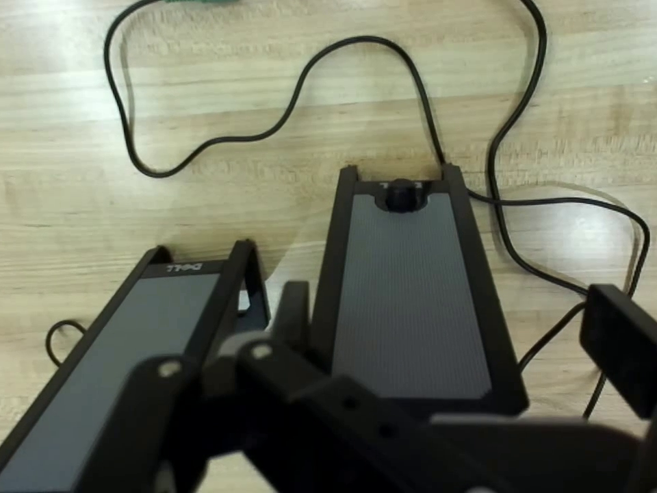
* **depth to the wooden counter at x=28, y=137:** 0.301 metres
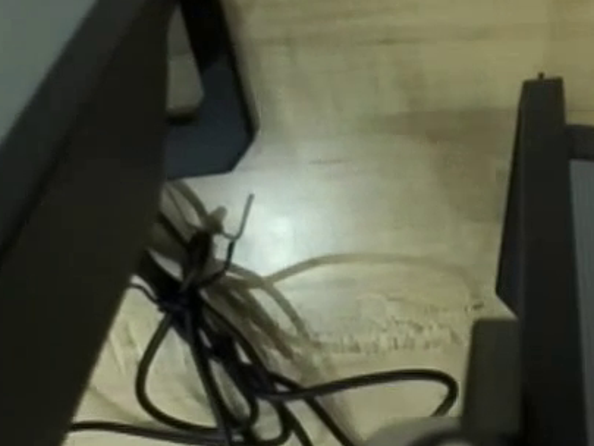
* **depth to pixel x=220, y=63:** 0.293 metres
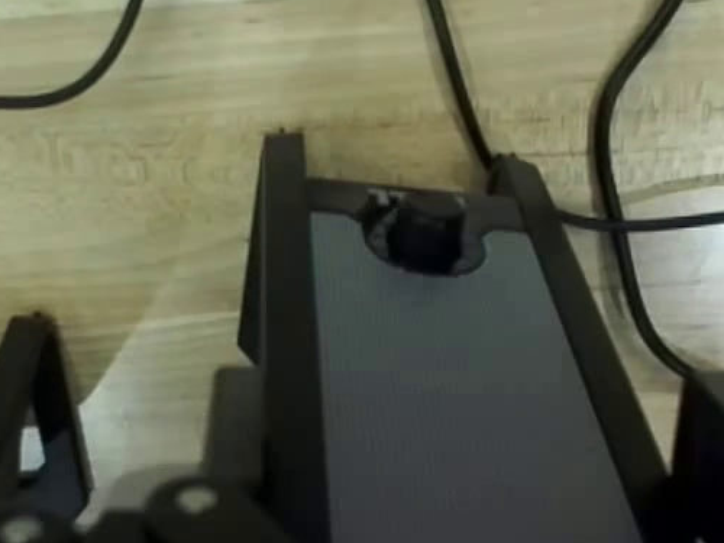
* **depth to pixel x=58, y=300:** 0.277 metres
